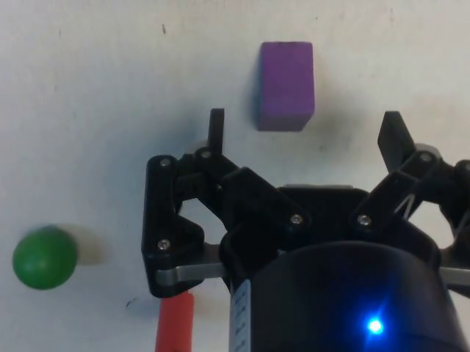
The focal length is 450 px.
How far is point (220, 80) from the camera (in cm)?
26.6
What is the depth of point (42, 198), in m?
0.319
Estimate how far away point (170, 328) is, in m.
0.356
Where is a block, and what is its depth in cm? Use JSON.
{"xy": [288, 91], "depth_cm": 24.0}
